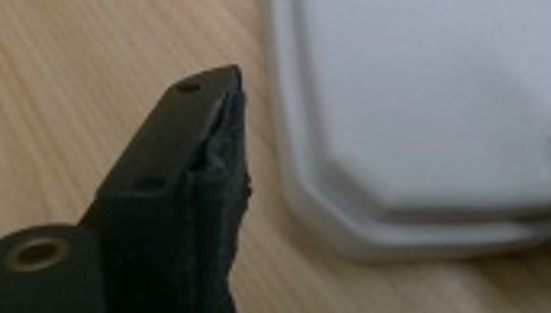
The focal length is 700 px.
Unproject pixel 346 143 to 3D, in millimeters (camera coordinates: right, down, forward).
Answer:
(15, -3, 144)

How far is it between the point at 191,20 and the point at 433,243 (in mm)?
82

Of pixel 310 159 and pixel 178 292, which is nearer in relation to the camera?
pixel 178 292

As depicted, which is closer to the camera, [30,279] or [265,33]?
[30,279]

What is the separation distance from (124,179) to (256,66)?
0.106m

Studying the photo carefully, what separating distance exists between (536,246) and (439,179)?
0.148 ft

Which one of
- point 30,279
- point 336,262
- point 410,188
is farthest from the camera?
point 336,262

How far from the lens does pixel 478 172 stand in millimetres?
144

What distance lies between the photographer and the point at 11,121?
0.169 metres

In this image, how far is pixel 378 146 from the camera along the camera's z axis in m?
0.144

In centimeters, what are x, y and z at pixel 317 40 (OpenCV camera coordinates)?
(0.9, -2.5, 15.0)

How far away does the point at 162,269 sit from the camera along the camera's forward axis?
2.91 inches

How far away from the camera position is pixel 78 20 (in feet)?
0.581

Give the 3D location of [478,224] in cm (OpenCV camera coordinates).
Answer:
(4.4, 1.5, 15.2)

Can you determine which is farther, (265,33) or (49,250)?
(265,33)

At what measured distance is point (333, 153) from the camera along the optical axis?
0.475ft

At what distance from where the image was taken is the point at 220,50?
17.8 cm

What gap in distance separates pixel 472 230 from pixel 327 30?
2.12 inches

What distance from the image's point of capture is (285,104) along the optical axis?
15.7 centimetres

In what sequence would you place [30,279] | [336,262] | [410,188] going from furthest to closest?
1. [336,262]
2. [410,188]
3. [30,279]

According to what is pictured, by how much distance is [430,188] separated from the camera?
5.63 inches

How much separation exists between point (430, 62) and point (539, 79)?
0.026 m
